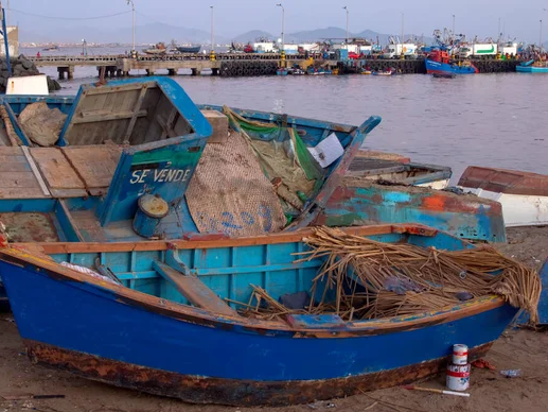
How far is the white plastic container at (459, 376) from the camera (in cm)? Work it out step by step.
Edges: (458, 365), (458, 391)
True span ≈ 20.8 cm
Apparent span = 391 - 365 = 26 px
Focal length ≈ 820 px
Depth = focal length · true span / apparent span = 820 · 20.8 / 26 = 656.0 cm
